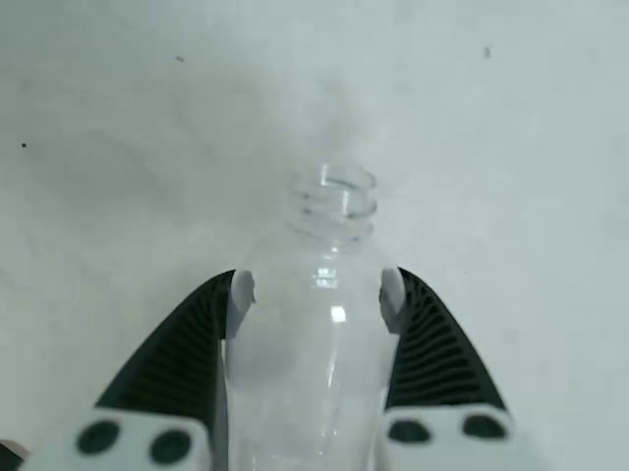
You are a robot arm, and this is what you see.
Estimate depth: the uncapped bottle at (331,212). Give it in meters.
Around 0.143 meters.
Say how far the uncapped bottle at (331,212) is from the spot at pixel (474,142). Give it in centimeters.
It comes to 5.0 centimeters.
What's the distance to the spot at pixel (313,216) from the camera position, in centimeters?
14.4 centimeters, roughly.
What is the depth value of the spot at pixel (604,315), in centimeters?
Approximately 16.4 centimeters.
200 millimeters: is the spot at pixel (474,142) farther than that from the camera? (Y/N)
N.
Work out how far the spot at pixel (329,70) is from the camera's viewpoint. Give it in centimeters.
Estimated at 13.3 centimeters.
